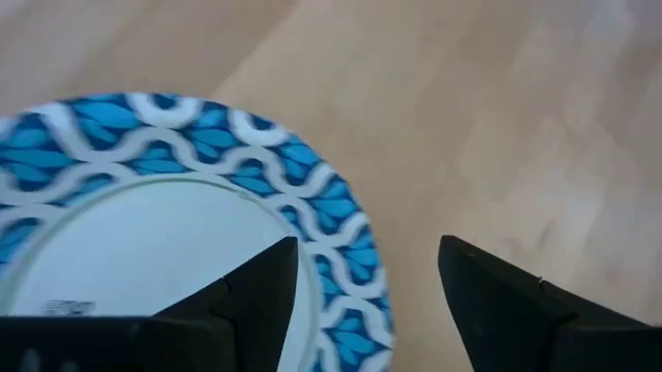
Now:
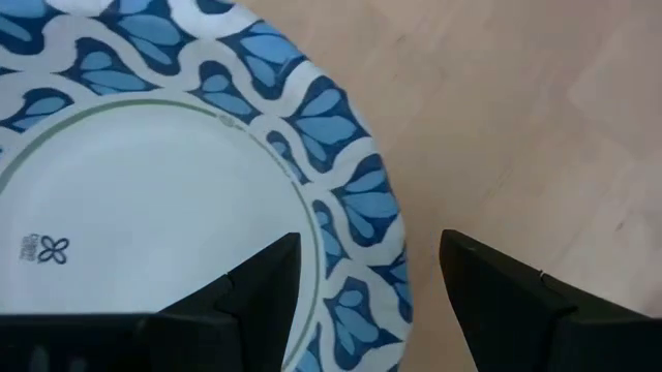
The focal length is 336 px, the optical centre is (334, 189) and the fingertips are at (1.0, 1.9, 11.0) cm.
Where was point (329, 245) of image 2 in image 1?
[326, 287]
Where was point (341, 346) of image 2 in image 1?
[344, 360]
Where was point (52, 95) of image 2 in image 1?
[101, 178]
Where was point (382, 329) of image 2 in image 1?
[375, 341]
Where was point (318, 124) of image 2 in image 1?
[330, 204]
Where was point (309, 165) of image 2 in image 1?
[317, 230]
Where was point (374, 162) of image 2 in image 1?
[366, 228]
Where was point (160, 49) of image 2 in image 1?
[213, 148]
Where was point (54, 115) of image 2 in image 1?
[95, 191]
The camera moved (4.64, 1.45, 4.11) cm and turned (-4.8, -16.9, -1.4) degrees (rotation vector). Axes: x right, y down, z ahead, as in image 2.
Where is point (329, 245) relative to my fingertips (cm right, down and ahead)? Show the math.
Same point in image 1: (326, 287)
Lens distortion: small
Corrected for the turn = (326, 287) rotated by (4.8, 16.9, 1.4) degrees = (424, 261)
Disparity in x = 424 - 329 = 95 px
Pixels from centre = 424 - 334 = 90 px
Depth = (focal length · move right - pixels from centre · move ahead) / disparity = (336 · 4.64 - 90 · 4.11) / 95 = (1559.04 - 369.9) / 95 = 1189.14 / 95 = 12.5 cm
Right of the camera = (x - centre x) · depth / focal length = (329 - 334) · 12.5 / 336 = -0.2 cm
Down from the camera = (y - centre y) · depth / focal length = (245 - 189) · 12.5 / 336 = 2.1 cm
From the fingertips = (right, down, depth) - fingertips = (-0.2, 2.1, 12.5) - (1.0, 1.9, 11.0) = (-1.2, 0.2, 1.5) cm
Would the fingertips close on that exact spot? maybe
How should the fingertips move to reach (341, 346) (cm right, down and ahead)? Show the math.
Same point in image 1: (344, 360)
Lens distortion: small
Corrected for the turn = (344, 360) rotated by (4.8, 16.9, 1.4) degrees = (441, 335)
Disparity in x = 441 - 341 = 100 px
Pixels from centre = 441 - 334 = 107 px
Depth = (focal length · move right - pixels from centre · move ahead) / disparity = (336 · 4.64 - 107 · 4.11) / 100 = (1559.04 - 439.77) / 100 = 1119.27 / 100 = 11.2 cm
Right of the camera = (x - centre x) · depth / focal length = (341 - 334) · 11.2 / 336 = 0.2 cm
Down from the camera = (y - centre y) · depth / focal length = (346 - 189) · 11.2 / 336 = 5.2 cm
From the fingertips = (right, down, depth) - fingertips = (0.2, 5.2, 11.2) - (1.0, 1.9, 11.0) = (-0.8, 3.3, 0.2) cm
Would the fingertips close on that exact spot? no
